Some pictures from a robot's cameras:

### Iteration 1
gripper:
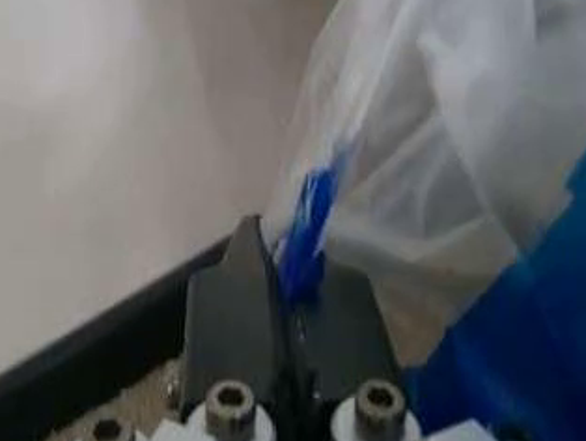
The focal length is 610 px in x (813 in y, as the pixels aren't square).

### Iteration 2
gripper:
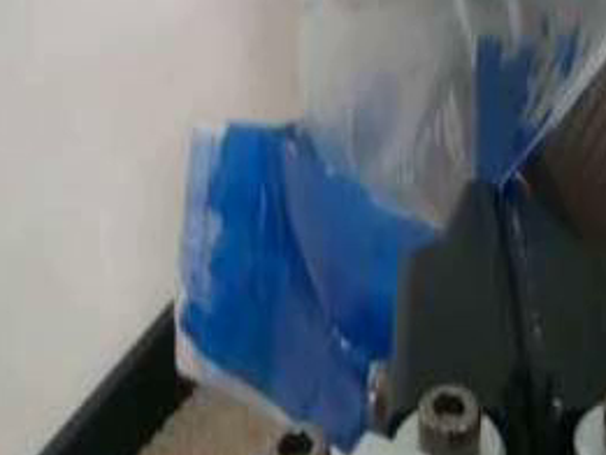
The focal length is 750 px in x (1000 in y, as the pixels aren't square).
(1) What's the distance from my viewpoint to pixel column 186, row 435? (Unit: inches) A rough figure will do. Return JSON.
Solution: {"estimate_in": 20}
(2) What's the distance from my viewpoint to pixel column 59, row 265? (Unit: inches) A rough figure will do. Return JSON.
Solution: {"estimate_in": 18}
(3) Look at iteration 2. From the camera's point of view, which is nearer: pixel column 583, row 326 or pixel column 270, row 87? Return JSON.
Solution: {"estimate": "pixel column 583, row 326"}
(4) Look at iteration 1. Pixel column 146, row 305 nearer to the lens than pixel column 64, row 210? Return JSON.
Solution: {"estimate": false}
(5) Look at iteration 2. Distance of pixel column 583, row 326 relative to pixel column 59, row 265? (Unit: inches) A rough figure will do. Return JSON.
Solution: {"estimate_in": 16}
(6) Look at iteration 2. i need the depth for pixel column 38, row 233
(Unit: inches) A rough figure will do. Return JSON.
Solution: {"estimate_in": 18}
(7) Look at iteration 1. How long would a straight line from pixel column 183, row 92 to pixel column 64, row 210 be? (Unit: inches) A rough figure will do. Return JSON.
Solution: {"estimate_in": 3}
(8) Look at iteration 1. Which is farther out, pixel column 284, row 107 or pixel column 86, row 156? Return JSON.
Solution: {"estimate": "pixel column 284, row 107"}
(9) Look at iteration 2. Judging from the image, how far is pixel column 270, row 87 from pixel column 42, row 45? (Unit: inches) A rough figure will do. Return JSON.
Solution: {"estimate_in": 5}
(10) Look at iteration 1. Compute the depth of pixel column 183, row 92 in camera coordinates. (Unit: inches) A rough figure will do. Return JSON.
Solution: {"estimate_in": 12}
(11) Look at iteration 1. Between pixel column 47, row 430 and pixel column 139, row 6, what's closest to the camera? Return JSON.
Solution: {"estimate": "pixel column 139, row 6"}
